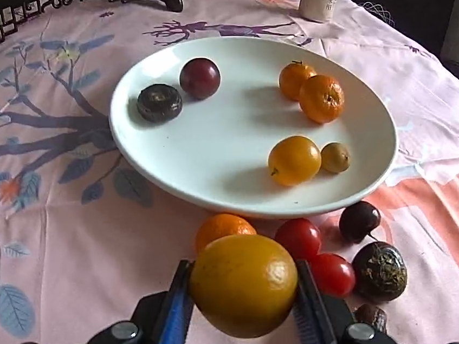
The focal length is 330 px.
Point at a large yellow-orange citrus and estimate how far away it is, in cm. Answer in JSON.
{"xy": [244, 285], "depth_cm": 9.7}
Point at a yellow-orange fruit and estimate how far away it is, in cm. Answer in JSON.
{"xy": [294, 160], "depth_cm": 23.0}
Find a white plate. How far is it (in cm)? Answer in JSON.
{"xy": [198, 170], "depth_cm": 25.4}
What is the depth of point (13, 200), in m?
0.22
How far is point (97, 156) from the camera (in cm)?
26.0
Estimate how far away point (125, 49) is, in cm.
38.1
